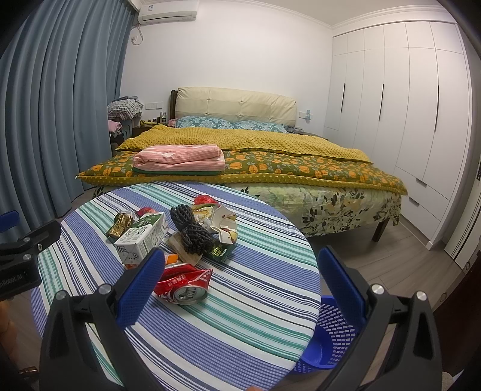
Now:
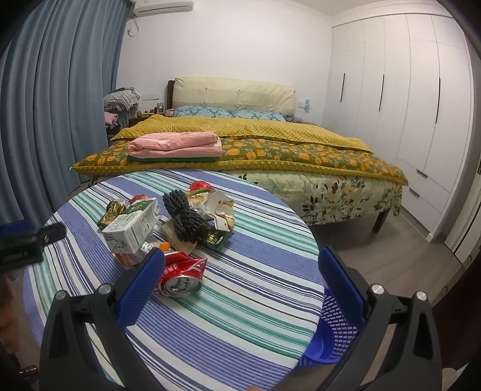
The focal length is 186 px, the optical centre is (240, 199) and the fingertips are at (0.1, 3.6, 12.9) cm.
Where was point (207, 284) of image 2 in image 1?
[212, 293]
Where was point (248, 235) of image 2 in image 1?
[250, 248]
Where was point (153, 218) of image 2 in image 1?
[162, 231]
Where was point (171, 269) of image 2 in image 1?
[180, 279]
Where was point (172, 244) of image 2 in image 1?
[179, 256]
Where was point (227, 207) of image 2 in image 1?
[231, 221]
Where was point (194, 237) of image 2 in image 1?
[200, 250]
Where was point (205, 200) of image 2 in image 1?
[210, 214]
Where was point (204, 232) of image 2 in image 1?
[209, 245]
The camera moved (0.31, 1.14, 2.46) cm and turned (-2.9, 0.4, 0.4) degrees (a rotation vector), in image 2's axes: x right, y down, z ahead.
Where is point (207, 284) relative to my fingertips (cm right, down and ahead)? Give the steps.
Match in image 1: (212, 293)
Lens distortion: too large to triangulate
Depth by eye ≈ 26.0 cm
Right of the camera ≈ -5.1 cm
Down from the camera ≈ 13.0 cm
From the fingertips = (right, down, depth) − fingertips = (-5.1, 13.0, 26.0) − (0.1, 3.6, 12.9) = (-5.2, 9.4, 13.1) cm
Between the fingers? no
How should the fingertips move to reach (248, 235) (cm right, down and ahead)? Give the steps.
Match in image 1: (250, 248)
Lens distortion: small
Without the rotation = (250, 248) rotated by (2.9, -0.4, -0.4) degrees = (249, 238)
Parallax in y = 238 − 235 = 3 px, too small to triangulate
Depth by eye ≈ 36.8 cm
Right of the camera ≈ 1.7 cm
Down from the camera ≈ 7.3 cm
From the fingertips = (right, down, depth) − fingertips = (1.7, 7.3, 36.8) − (0.1, 3.6, 12.9) = (1.6, 3.7, 23.9) cm
Between the fingers? no
